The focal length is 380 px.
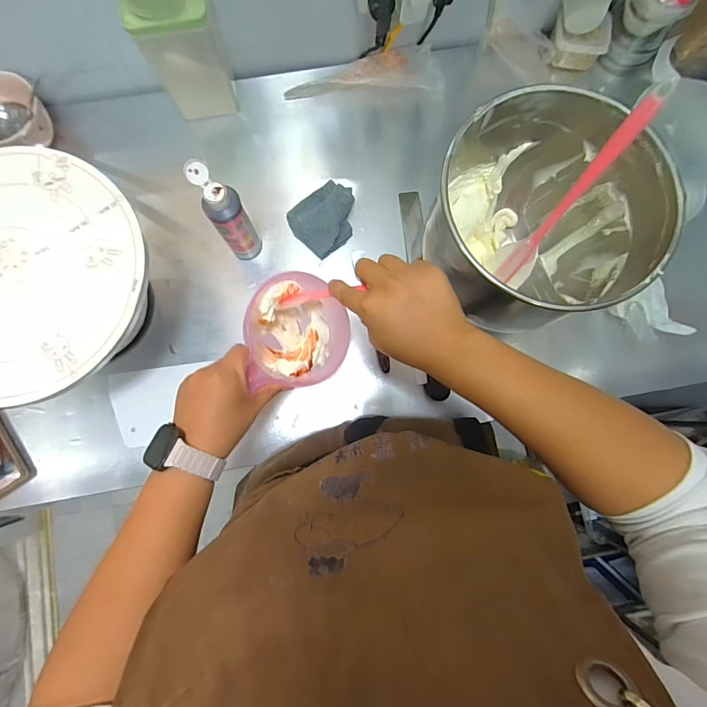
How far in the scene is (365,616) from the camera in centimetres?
18.1

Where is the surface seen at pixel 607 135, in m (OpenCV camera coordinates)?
(0.271, -0.233, 0.410)

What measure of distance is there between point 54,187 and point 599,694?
609 millimetres

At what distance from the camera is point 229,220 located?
1.549 ft

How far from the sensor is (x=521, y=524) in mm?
214

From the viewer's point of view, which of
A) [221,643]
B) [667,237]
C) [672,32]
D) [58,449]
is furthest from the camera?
[672,32]

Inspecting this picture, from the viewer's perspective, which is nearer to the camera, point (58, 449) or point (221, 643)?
point (221, 643)

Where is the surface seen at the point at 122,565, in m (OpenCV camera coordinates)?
(-0.186, 0.171, 0.310)

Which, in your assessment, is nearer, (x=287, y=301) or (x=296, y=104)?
(x=287, y=301)

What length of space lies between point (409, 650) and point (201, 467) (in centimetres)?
24.8

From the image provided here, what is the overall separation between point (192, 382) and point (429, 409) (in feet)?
1.04

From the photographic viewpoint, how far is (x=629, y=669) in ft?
0.51

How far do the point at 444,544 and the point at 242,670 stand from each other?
112 mm

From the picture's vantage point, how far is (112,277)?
0.42 meters

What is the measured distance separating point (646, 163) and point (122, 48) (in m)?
0.69

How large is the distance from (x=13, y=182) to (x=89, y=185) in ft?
0.28

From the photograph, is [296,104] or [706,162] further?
[296,104]

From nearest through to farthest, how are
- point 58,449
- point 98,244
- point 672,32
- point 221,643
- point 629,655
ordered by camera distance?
point 629,655
point 221,643
point 98,244
point 58,449
point 672,32

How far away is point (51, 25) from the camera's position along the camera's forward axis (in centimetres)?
50.9

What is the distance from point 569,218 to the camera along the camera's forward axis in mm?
515

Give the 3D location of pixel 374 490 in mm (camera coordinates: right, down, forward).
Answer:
(15, 101, 283)

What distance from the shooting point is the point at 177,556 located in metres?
0.32

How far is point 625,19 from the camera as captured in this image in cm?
61.4
